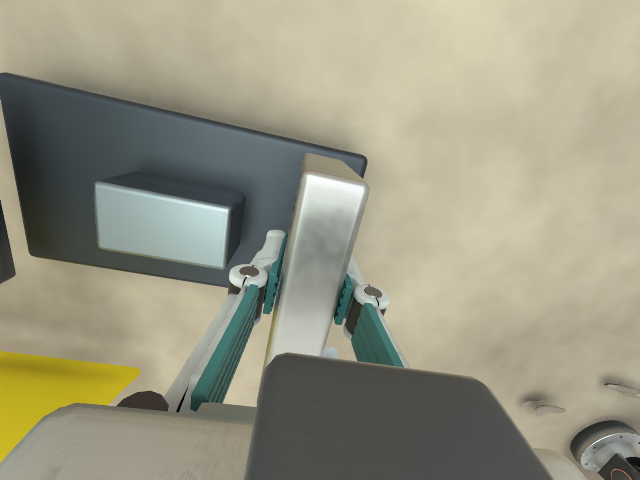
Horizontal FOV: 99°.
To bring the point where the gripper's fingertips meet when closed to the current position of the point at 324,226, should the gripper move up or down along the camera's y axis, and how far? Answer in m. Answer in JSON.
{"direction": "up", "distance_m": 0.021}

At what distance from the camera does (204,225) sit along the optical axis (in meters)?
0.189

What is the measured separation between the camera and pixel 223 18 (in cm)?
21.6

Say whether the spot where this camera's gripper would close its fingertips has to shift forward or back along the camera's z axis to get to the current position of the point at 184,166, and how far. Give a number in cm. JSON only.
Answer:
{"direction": "forward", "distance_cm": 4.9}

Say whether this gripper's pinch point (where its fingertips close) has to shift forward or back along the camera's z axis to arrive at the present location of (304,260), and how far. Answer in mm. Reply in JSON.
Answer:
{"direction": "back", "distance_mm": 50}

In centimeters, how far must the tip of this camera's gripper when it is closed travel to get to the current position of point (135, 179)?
14.0

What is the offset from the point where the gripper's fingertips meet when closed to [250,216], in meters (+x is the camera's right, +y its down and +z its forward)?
(-0.053, -0.036, 0.067)

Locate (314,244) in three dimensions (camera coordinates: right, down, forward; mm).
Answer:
(-2, 2, 119)

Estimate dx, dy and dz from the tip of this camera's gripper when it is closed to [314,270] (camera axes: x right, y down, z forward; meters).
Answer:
(0.006, -0.001, -0.048)

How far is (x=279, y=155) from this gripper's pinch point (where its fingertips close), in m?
0.100

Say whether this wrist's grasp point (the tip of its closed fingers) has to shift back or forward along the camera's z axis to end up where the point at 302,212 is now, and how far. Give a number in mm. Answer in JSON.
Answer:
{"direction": "back", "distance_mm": 59}

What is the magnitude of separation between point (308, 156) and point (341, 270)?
0.076m

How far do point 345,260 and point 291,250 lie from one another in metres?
0.025

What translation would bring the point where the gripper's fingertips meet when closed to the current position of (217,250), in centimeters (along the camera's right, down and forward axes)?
(-6.5, -0.8, 2.4)

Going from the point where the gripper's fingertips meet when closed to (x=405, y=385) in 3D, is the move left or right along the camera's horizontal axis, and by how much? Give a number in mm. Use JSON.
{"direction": "right", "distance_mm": 19}

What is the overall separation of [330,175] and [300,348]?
0.088m

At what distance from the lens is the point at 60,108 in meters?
0.202

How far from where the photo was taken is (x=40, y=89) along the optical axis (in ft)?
0.646

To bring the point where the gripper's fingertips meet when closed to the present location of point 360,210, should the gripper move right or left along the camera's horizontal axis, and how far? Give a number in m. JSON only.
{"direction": "right", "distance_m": 0.025}

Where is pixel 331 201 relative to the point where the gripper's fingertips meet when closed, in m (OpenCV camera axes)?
(0.013, -0.031, -0.060)
